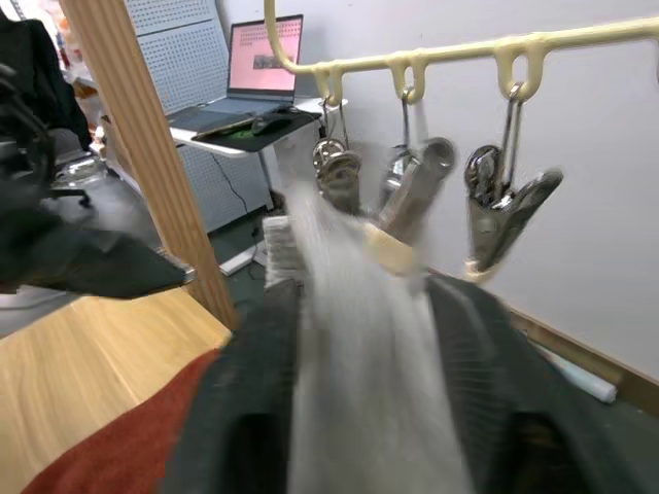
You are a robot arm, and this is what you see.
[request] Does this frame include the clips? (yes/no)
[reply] Yes.
